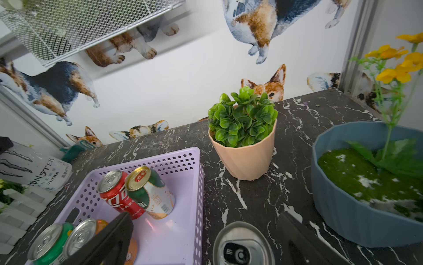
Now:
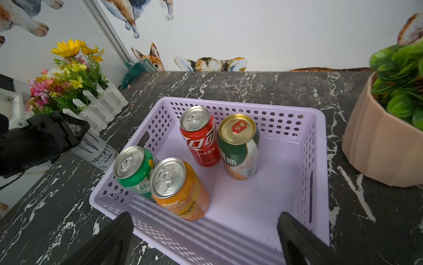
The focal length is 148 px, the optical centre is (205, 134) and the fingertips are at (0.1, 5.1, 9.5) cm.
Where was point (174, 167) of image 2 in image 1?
[88, 227]
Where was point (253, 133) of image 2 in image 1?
[148, 177]
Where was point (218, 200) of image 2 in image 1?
[146, 245]
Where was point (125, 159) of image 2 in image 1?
[42, 239]
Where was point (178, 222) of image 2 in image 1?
out of view
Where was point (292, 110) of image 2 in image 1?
[184, 151]
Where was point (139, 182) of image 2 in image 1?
[57, 256]
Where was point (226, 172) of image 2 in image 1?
[150, 215]
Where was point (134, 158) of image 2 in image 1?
[52, 235]
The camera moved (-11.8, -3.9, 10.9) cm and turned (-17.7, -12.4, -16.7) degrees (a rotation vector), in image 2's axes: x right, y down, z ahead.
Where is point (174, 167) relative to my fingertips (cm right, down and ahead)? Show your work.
Same point in image 1: (88, 227)
Lens distortion: small
Without the rotation = (88, 227) rotated by (17.7, 12.4, 16.7) degrees = (130, 141)
Parallax in x = 130 - 174 = -44 px
Pixels from centre = 130 - 205 = -75 px
Depth = (focal length * move right - pixels from centre * move ahead) / parallax = (148 * (-11.8) - (-75) * 10.9) / (-44) = (-1746.4 - (-817.5)) / (-44) = -928.9 / (-44) = 21.1 cm
Right of the camera ≈ -4.4 cm
Down from the camera ≈ 4.4 cm
Offset = (right, down, depth) - fingertips = (-4.4, 4.4, 21.1) - (0.1, 5.1, 9.5) = (-4.5, -0.7, 11.6) cm
Between the fingers? no
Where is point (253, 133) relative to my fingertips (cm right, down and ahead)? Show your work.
Same point in image 1: (148, 177)
Lens distortion: small
Without the rotation = (148, 177) rotated by (17.7, 12.4, 16.7) degrees = (181, 117)
Parallax in x = 181 - 253 = -72 px
Pixels from centre = 181 - 205 = -24 px
Depth = (focal length * move right - pixels from centre * move ahead) / parallax = (148 * (-11.8) - (-24) * 10.9) / (-72) = (-1746.4 - (-261.6)) / (-72) = -1484.8 / (-72) = 20.6 cm
Right of the camera = (x - centre x) * depth / focal length = (253 - 205) * 20.6 / 148 = 6.7 cm
Down from the camera = (y - centre y) * depth / focal length = (133 - 134) * 20.6 / 148 = -0.1 cm
Offset = (right, down, depth) - fingertips = (6.7, -0.1, 20.6) - (0.1, 5.1, 9.5) = (6.6, -5.2, 11.1) cm
Between the fingers? no
